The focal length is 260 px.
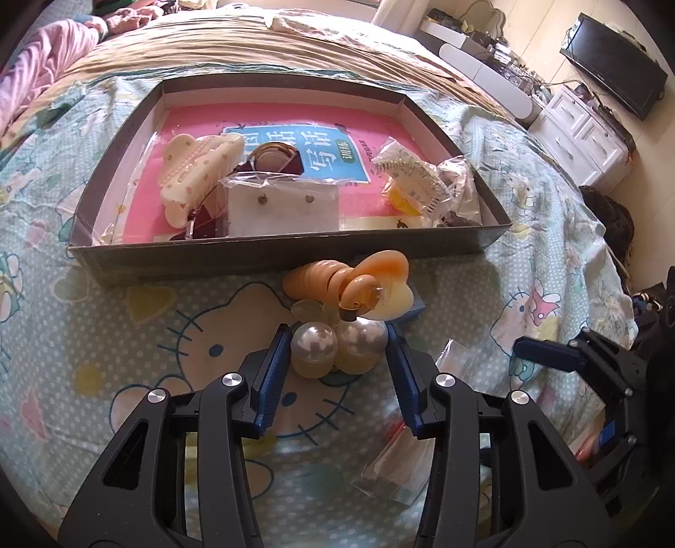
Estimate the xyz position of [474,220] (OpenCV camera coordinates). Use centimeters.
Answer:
(11.5, -4.1, 19.3)

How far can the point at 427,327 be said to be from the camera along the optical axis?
152 mm

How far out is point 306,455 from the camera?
0.317 feet

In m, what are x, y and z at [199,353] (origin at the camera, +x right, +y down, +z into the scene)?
(-0.067, 0.041, 0.109)

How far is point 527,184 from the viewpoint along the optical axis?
0.320 meters

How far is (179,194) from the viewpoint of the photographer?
0.119 meters

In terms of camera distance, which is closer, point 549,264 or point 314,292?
point 314,292

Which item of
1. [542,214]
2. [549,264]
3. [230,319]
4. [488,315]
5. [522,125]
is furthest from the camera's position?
[522,125]

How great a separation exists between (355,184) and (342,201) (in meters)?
0.026

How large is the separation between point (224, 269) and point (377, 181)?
146 millimetres

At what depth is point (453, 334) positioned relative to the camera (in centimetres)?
15.5

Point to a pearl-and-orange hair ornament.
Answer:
(342, 325)

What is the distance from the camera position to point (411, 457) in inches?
3.68

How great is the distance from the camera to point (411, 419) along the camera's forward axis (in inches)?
2.67

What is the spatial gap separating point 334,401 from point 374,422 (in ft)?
0.078

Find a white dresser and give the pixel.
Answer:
[587,139]

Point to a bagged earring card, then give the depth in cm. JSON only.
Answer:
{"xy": [283, 207], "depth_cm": 13.0}

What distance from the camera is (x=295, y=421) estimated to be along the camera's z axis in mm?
105

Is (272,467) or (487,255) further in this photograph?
(487,255)

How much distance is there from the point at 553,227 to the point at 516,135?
38.0 cm

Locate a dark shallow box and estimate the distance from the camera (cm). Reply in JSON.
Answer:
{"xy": [291, 253], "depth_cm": 12.6}
